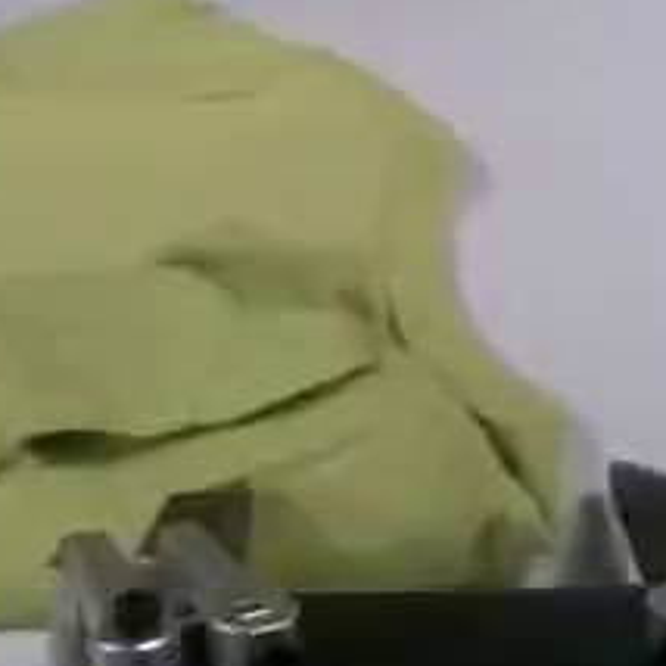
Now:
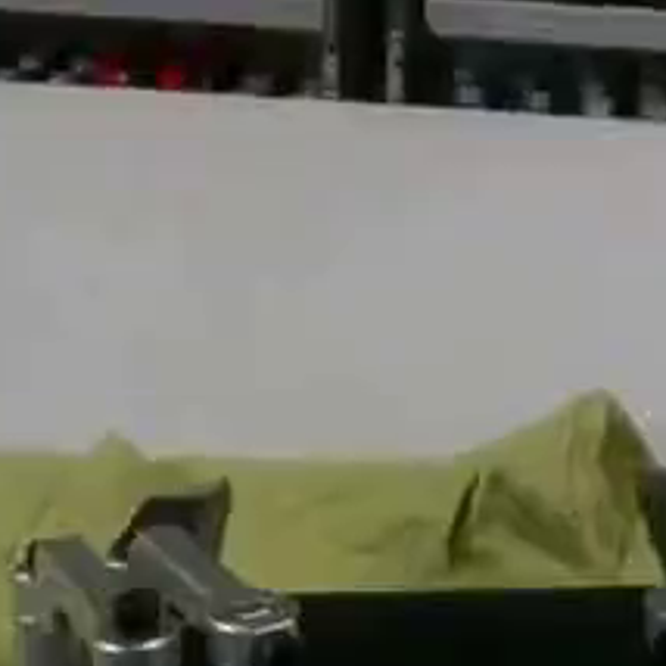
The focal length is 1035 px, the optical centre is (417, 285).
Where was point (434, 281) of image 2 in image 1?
[26, 151]
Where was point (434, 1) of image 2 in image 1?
out of view
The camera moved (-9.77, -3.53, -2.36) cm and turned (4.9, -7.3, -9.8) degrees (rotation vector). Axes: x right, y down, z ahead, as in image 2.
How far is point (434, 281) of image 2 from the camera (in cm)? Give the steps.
Match in image 1: (26, 151)
Lens distortion: small
With the camera's turn undone = (26, 151) rotated by (-4.9, 7.3, 9.8) degrees = (192, 193)
Parallax in x = 192 − 434 = -242 px
Pixels from centre = 192 − 417 = -225 px
Depth = (focal length × move right − pixels from centre × move ahead) / parallax = (1035 × (-9.77) − (-225) × (-2.36)) / (-242) = (-10111.95 − 531) / (-242) = -10642.95 / (-242) = 44.0 cm
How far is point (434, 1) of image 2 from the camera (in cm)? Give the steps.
Match in image 1: out of view, so can't triangulate
Estimated depth ≈ 104.3 cm
